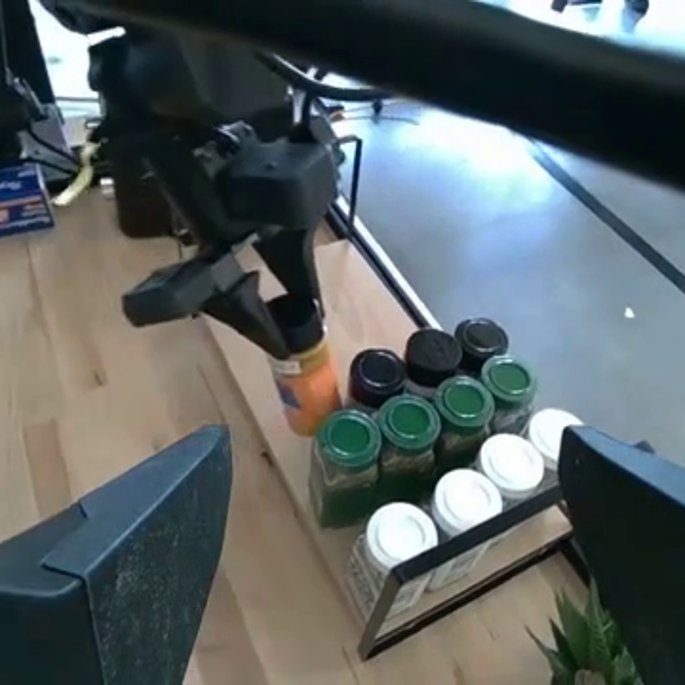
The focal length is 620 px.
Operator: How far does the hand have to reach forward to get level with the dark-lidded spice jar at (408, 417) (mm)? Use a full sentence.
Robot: To be level with the dark-lidded spice jar at (408, 417), the gripper must still advance 296 mm.
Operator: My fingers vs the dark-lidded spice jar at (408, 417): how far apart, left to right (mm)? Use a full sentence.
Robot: Relative to the jaws, the side-to-side position of the dark-lidded spice jar at (408, 417) is 37 mm to the right.
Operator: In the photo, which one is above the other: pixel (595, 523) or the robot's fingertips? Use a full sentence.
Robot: The robot's fingertips appear above pixel (595, 523) in the photo.
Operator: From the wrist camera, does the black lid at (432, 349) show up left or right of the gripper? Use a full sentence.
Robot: To bring the tool in line with the black lid at (432, 349), nudge it right.
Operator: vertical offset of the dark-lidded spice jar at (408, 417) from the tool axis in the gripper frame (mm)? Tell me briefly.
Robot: It's 145 mm down in the gripper's frame.
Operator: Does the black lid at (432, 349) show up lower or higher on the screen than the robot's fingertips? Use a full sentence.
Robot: The black lid at (432, 349) is higher in the camera image.
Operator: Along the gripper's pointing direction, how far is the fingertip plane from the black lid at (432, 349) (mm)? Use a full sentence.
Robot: Looking down the gripper's axis, the fingertips are behind the black lid at (432, 349) by 350 mm.
